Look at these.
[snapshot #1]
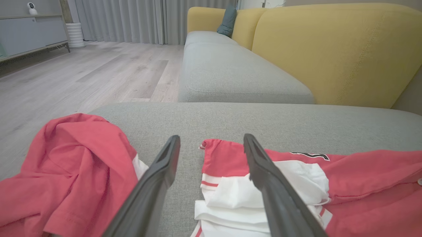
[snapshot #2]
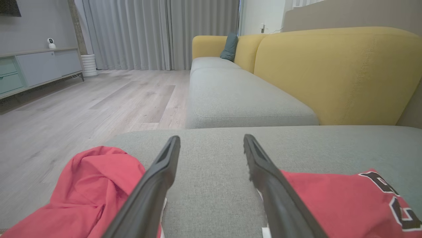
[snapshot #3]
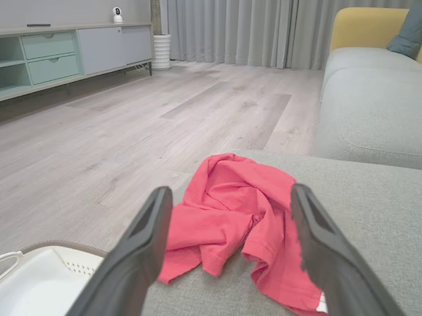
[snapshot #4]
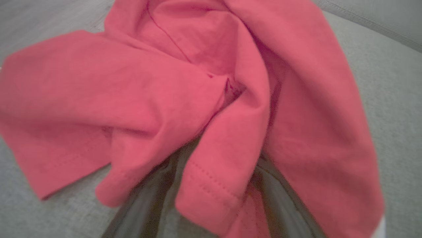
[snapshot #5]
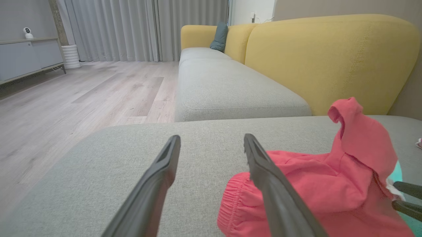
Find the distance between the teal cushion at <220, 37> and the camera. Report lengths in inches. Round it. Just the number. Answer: 87
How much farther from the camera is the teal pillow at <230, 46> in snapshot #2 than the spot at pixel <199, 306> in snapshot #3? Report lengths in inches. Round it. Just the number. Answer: 79
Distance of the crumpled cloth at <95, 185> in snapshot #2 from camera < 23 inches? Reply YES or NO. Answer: YES.
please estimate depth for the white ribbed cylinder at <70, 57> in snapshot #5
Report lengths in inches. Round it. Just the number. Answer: 99
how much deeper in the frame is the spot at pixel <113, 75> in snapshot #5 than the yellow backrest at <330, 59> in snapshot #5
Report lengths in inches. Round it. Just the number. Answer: 66
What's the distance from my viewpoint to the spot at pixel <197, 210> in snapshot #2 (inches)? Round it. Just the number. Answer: 9
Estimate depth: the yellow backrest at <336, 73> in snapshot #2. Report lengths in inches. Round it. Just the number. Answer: 25
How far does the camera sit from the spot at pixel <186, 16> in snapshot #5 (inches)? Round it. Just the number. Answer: 124
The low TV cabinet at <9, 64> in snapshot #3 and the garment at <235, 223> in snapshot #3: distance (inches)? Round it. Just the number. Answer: 80
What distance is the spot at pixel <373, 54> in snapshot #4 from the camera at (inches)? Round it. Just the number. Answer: 6
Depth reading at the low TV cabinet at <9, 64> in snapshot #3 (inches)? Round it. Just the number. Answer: 72
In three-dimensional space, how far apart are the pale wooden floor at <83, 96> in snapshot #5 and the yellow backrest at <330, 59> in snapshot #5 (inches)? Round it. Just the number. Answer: 78
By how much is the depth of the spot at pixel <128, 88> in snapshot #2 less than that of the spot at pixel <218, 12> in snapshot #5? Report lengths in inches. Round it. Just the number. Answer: 38
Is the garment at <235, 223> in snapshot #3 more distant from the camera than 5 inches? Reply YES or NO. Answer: YES.
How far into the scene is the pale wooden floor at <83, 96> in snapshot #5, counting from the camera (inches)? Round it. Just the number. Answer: 62
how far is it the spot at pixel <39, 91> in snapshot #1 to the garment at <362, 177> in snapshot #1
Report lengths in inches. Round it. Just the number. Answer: 75
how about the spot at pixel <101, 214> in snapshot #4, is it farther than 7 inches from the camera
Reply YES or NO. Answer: NO.
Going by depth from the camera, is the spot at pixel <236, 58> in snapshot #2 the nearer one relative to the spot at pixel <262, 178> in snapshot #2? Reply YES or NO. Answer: NO.
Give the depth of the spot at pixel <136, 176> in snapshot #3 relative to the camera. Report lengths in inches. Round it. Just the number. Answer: 49
